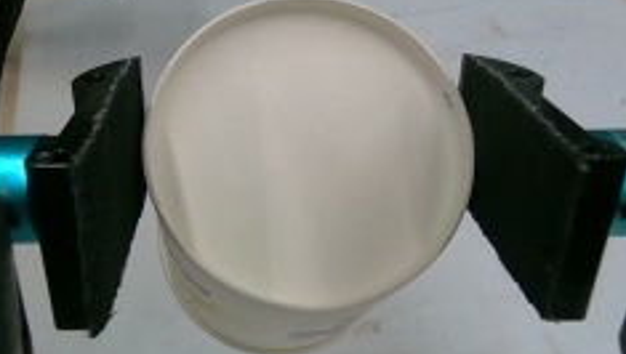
### I want to know how far point (x=408, y=3) is from the camera. Tell me briefly.
That's 49.9 centimeters.

### I want to know how far point (x=483, y=81) is from the camera. Tell me briefly.
That's 10.3 centimeters.

### I want to know how far point (x=1, y=224) is from the camera. Tell me briefly.
That's 6.5 centimeters.

### I want to know how far point (x=454, y=200) is from the camera. Tell me briefly.
That's 9.6 centimeters.

### I want to know how far point (x=105, y=86) is from the camera. Tell me briefly.
That's 9.0 centimeters.

### I want to know how far point (x=187, y=33) is from the camera. Tell me briefly.
That's 46.3 centimeters.

### Distance between point (x=483, y=81) and point (x=187, y=33) please
Tell me briefly.
roughly 39.6 centimeters

### Find the distance between point (x=310, y=264) and the camera. Tell me briefly.
Close to 9.1 centimeters.

